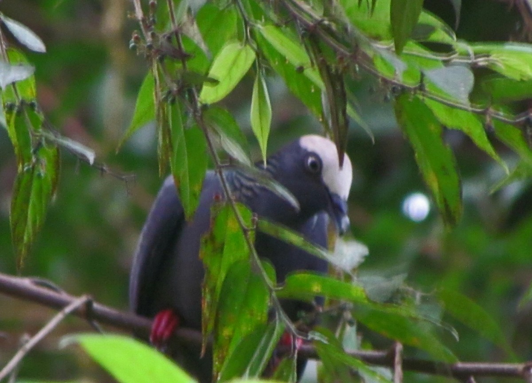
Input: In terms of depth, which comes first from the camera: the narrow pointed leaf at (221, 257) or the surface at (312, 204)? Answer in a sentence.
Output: Between the narrow pointed leaf at (221, 257) and the surface at (312, 204), the lens is nearest to the narrow pointed leaf at (221, 257).
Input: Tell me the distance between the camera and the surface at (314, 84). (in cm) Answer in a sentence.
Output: The surface at (314, 84) has a depth from the camera of 73.0 centimeters.
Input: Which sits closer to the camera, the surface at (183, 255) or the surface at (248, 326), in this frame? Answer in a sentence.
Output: Of the surface at (183, 255) and the surface at (248, 326), the shallower in depth is the surface at (248, 326).
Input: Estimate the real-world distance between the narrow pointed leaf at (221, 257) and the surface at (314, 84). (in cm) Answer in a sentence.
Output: Taking depth into account, the narrow pointed leaf at (221, 257) and the surface at (314, 84) are 10.4 centimeters apart.
